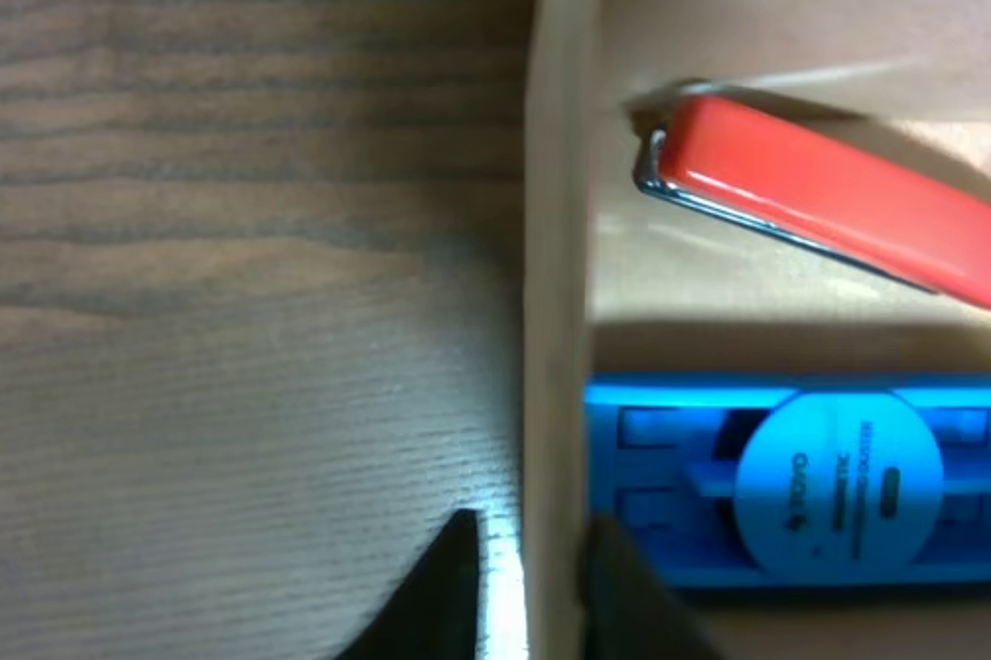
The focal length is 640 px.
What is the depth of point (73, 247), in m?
0.167
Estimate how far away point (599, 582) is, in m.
0.074
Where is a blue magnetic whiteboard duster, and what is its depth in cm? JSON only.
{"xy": [800, 481], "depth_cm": 15.2}
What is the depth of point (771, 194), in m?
0.138
